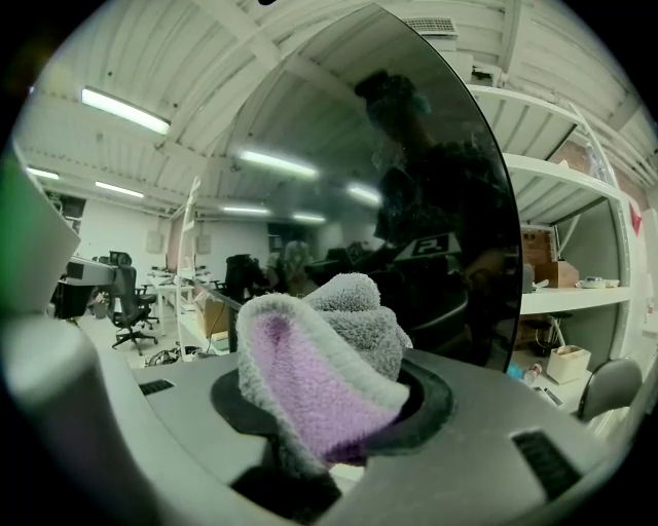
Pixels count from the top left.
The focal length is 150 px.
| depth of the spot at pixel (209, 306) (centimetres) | 88 |
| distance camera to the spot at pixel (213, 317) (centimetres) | 91 |
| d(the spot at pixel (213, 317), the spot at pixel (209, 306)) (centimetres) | 9 |
